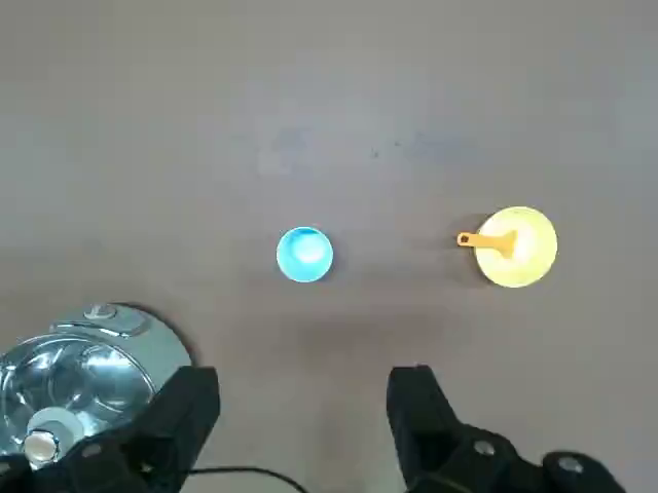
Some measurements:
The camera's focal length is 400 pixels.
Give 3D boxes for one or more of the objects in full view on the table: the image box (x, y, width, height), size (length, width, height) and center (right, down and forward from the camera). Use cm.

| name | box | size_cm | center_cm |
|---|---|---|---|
| yellow bowl | [475, 206, 82, 82] | [12.0, 10.5, 3.8] | [28.2, 0.0, 60.0] |
| blue cup | [277, 227, 56, 55] | [7.7, 7.6, 5.9] | [-3.3, 0.8, 59.6] |

